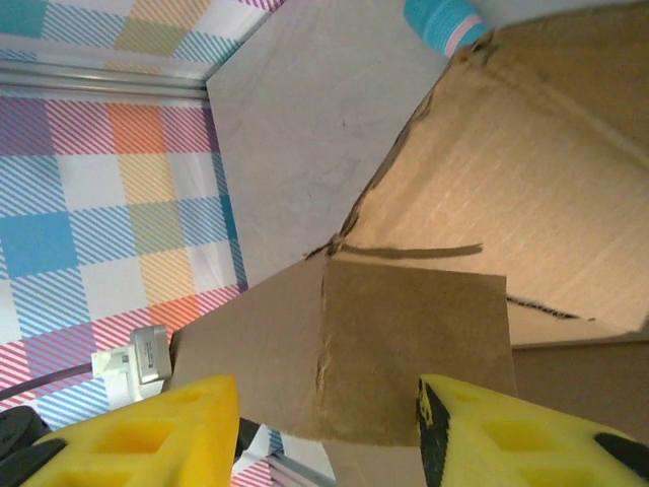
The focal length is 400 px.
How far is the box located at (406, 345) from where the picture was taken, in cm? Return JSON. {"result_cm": 10.2}
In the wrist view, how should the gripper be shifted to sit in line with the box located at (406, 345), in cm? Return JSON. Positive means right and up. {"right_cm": 2.1, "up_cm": 0.4}
